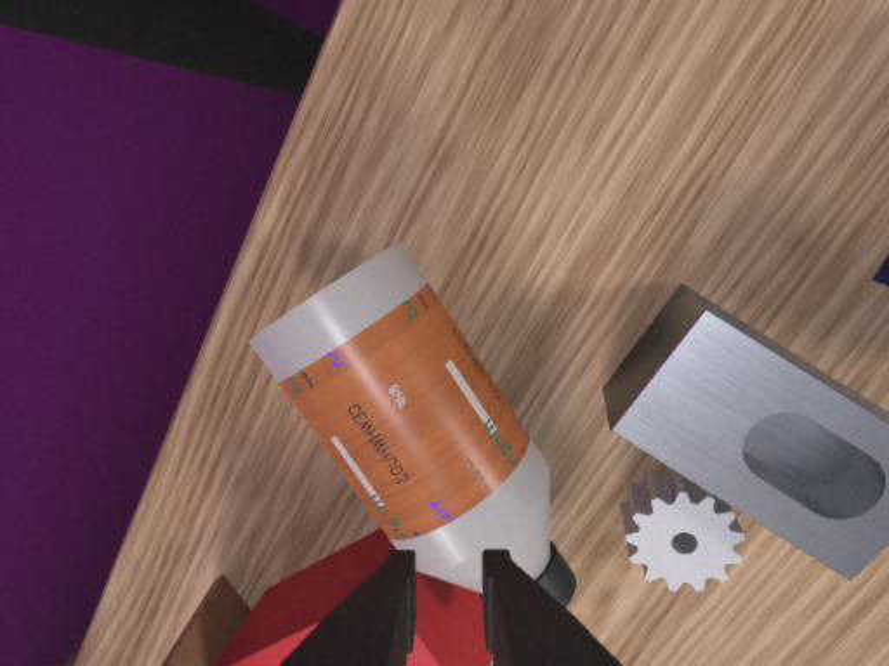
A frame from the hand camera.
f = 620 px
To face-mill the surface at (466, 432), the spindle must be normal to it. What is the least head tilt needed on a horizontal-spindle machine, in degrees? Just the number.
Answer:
45
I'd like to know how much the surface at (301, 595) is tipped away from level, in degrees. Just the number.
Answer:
90
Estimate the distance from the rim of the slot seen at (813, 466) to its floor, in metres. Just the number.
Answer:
0.019
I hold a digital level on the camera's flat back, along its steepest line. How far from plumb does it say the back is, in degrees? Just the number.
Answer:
71
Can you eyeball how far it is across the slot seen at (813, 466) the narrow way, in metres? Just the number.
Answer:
0.022
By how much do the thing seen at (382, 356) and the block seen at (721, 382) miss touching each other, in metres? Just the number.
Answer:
0.024
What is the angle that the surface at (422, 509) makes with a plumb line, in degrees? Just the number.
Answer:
88
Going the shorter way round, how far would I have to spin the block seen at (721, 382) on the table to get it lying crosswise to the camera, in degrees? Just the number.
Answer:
31
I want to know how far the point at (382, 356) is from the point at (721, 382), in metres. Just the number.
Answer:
0.093
